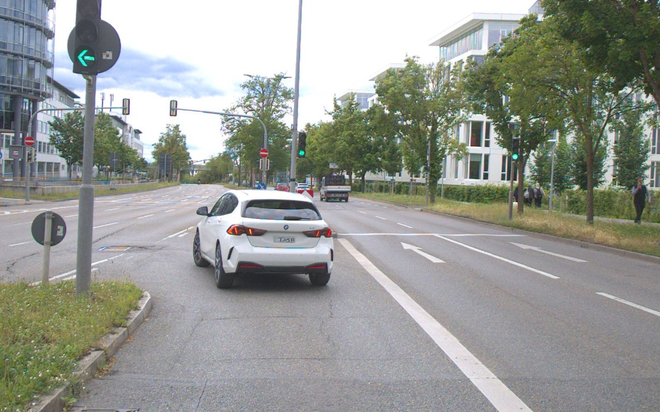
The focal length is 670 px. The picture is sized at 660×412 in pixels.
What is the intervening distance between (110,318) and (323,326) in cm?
240

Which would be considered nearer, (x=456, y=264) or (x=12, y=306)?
(x=12, y=306)

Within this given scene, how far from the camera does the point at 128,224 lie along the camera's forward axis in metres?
24.5

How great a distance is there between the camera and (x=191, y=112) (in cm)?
4276

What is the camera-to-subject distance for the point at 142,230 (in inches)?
881

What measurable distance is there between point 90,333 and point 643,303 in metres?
7.33

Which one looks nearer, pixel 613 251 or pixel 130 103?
pixel 613 251

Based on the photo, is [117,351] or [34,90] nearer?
[117,351]

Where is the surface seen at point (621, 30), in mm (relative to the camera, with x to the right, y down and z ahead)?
(7485, -4286, 17231)

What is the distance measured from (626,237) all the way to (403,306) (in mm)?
13007

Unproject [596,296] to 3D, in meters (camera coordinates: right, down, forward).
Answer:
(3.98, 1.28, 10.12)

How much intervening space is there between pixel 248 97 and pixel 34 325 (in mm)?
58791

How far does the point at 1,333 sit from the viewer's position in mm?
5778

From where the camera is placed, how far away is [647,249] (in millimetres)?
15673

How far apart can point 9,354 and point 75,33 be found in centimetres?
397

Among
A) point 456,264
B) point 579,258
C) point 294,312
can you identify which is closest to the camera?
point 294,312

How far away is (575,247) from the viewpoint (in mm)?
17862

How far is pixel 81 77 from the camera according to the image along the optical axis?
23.4 ft

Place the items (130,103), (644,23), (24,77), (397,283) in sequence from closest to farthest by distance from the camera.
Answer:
(397,283), (644,23), (130,103), (24,77)

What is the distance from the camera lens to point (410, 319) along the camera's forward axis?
8.14 m

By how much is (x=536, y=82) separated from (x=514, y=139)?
3387 millimetres

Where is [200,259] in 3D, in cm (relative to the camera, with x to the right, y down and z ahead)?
(-273, 108, 1417)

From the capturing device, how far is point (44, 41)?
256 feet
